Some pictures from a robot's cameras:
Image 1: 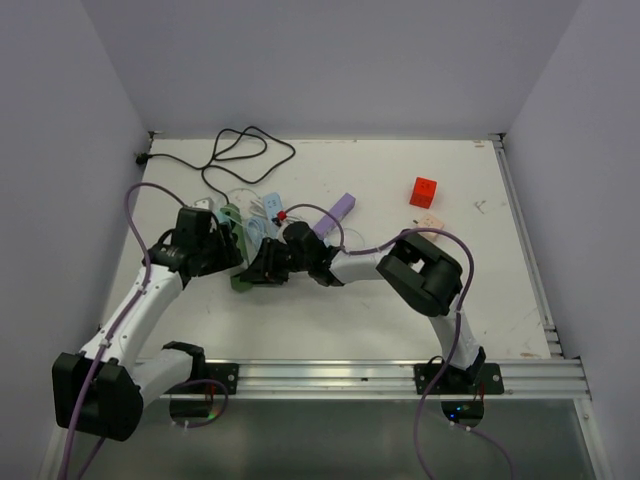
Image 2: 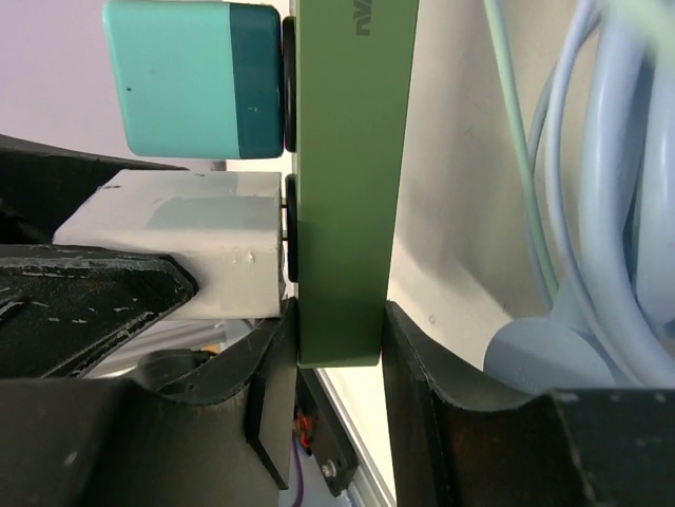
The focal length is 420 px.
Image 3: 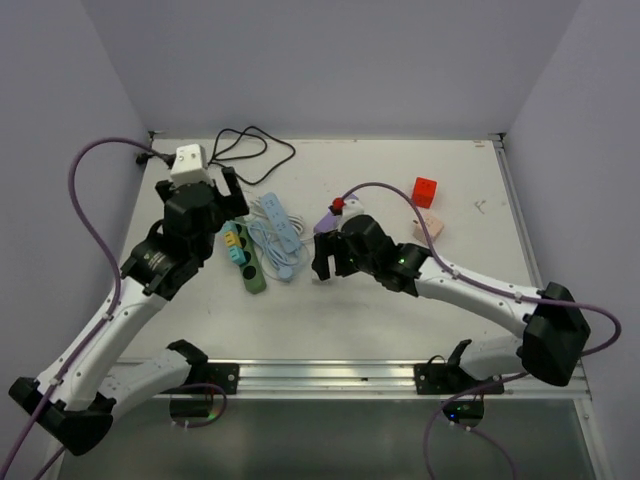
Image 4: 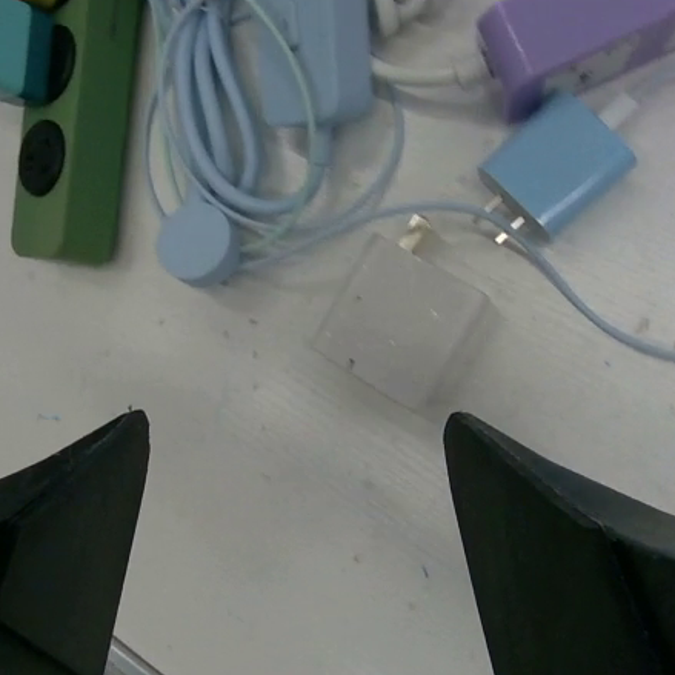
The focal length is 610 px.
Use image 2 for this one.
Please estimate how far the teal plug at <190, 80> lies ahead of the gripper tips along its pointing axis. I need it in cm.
2.5 cm
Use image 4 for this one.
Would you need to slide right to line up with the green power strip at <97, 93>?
nope
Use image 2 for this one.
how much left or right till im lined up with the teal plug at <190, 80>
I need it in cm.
left 4.0 cm
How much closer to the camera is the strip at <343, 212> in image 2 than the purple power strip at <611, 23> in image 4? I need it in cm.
8.4 cm
